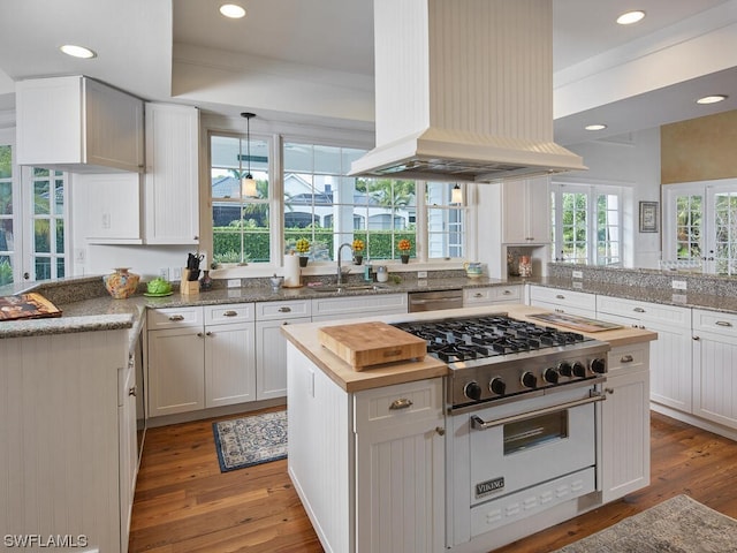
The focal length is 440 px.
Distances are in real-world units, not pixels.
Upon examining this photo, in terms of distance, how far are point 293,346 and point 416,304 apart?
77.8 inches

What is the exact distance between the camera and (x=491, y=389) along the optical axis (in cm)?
172

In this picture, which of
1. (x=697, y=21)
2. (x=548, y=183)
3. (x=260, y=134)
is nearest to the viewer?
(x=697, y=21)

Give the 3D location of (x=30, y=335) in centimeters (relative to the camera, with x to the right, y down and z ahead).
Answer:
(-122, 21, 157)

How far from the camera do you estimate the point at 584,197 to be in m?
6.14

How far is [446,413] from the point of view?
5.56 feet

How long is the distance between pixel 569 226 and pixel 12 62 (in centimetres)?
603

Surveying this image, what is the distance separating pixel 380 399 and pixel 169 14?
2114 millimetres

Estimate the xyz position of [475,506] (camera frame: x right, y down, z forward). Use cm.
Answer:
(44, 94, 179)

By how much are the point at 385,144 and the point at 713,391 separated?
2.82m

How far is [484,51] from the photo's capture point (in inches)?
76.4

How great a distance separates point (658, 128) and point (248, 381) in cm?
715

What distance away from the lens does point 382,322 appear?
2322 mm

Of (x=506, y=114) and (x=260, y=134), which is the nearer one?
(x=506, y=114)

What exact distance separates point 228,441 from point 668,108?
428 cm

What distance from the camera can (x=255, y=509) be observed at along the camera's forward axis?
2244 mm

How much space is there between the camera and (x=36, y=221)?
12.4ft

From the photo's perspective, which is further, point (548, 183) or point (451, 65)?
point (548, 183)

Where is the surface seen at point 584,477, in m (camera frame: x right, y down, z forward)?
(1.01, 0.94, 2.04)

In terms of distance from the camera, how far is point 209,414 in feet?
11.2

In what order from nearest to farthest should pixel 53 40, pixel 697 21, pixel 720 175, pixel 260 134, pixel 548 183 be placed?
pixel 53 40 < pixel 697 21 < pixel 260 134 < pixel 548 183 < pixel 720 175

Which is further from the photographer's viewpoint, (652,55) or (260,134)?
(260,134)

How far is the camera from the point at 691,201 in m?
6.74
